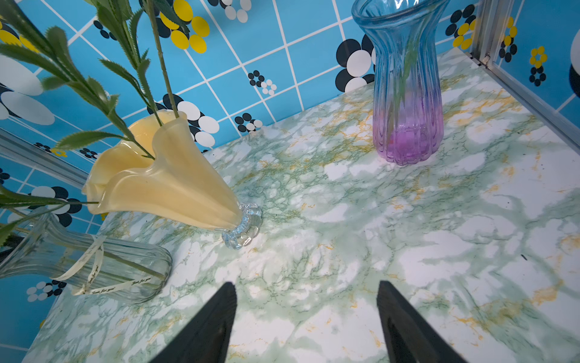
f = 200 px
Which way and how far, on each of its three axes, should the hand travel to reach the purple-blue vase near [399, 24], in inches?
3.8 inches right / 4.9 inches up / 7.3 inches forward.
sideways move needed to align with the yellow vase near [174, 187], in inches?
6.2 inches left.
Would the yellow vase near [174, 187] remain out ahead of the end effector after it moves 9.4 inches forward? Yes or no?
No.
